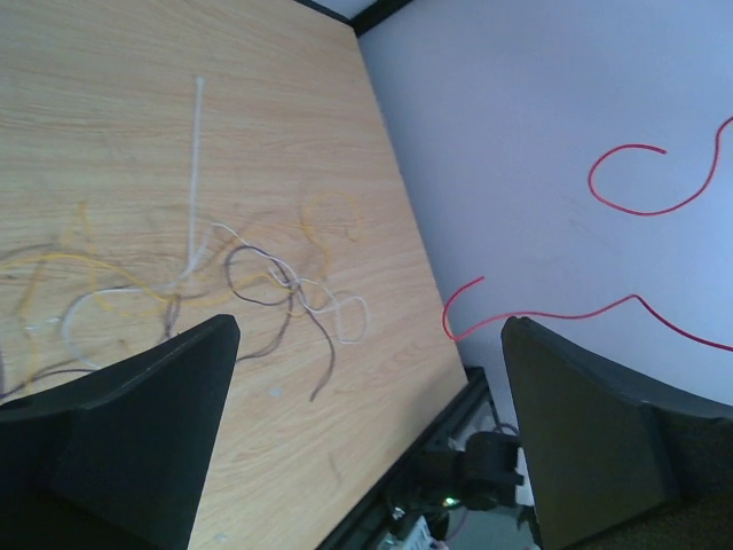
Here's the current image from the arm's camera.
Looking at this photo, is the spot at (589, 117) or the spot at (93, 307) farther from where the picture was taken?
the spot at (589, 117)
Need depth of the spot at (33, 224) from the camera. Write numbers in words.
thirteen inches
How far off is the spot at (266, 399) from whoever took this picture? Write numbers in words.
eighteen inches
